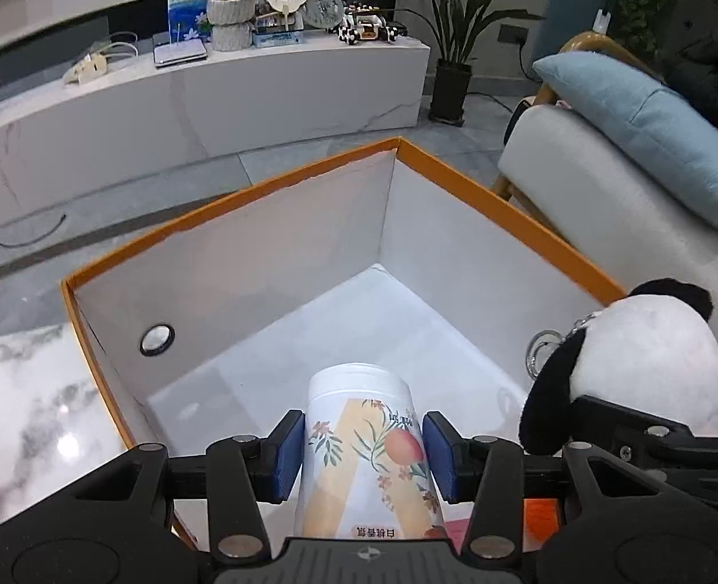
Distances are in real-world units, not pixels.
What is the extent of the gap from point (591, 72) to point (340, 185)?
21.91 inches

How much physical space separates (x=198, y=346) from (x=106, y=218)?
3.171 ft

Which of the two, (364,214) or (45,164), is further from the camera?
(45,164)

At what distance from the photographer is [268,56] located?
41.17 inches

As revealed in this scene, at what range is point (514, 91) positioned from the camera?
1.83 metres

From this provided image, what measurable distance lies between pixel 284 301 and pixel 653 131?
532mm

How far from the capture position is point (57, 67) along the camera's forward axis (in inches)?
38.57

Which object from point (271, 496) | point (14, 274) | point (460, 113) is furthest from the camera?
point (460, 113)

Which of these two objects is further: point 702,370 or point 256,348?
point 256,348

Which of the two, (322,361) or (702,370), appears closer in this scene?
(702,370)

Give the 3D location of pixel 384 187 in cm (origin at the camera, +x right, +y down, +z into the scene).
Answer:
(1.7, -7.1, 28.7)

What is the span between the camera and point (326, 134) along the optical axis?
1321 mm

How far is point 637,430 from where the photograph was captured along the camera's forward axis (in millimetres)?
109

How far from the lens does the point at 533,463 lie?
0.09 metres

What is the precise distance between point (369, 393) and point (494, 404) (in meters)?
0.16

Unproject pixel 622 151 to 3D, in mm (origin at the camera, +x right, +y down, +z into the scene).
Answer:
(411, -228, 560)

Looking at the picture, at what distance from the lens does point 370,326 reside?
30.5 centimetres

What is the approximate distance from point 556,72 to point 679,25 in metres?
1.76

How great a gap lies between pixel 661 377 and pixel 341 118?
1.32 meters

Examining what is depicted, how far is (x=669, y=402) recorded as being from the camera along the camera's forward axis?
119 millimetres

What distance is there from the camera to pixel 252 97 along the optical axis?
3.661ft

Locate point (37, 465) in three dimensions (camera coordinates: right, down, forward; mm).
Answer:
(-213, 109, 206)

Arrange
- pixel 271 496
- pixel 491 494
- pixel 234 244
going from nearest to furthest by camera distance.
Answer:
pixel 491 494
pixel 271 496
pixel 234 244
